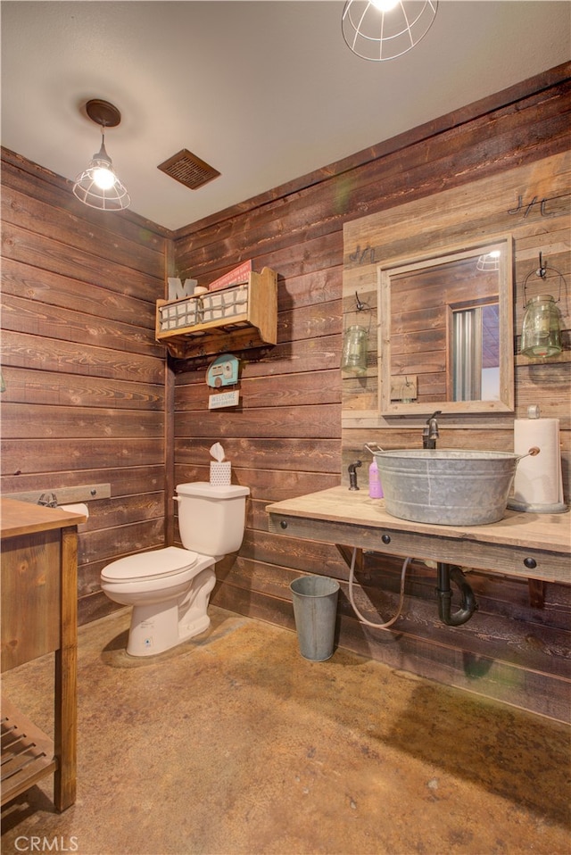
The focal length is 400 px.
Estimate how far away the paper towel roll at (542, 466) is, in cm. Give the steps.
Edge pixels: (538, 417), (537, 510)
Actual size ~ 30.1 cm
Size in pixels = sqrt((538 - 537)**2 + (510 - 417)**2) = 93 px
Distance from the camera = focal length * actual size / size in pixels = 400 * 30.1 / 93 = 129.5 cm
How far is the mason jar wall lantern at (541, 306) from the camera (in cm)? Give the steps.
Edge pixels: (541, 251), (540, 359)
Actual size ~ 37.6 cm
Size in pixels = sqrt((541 - 540)**2 + (359 - 251)**2) = 108 px
Distance from the camera = focal length * actual size / size in pixels = 400 * 37.6 / 108 = 139.3 cm
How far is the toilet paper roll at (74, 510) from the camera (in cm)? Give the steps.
Edge pixels: (61, 506), (88, 518)
Actual size ~ 15.1 cm
Size in pixels = sqrt((88 - 61)**2 + (518 - 506)**2) = 30 px
Distance from the camera = focal length * actual size / size in pixels = 400 * 15.1 / 30 = 201.3 cm
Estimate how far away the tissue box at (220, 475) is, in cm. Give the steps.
Edge pixels: (220, 461), (220, 486)
Actual size ~ 14.1 cm
Size in pixels = 486 - 461 = 25 px
Distance from the camera = focal length * actual size / size in pixels = 400 * 14.1 / 25 = 225.6 cm
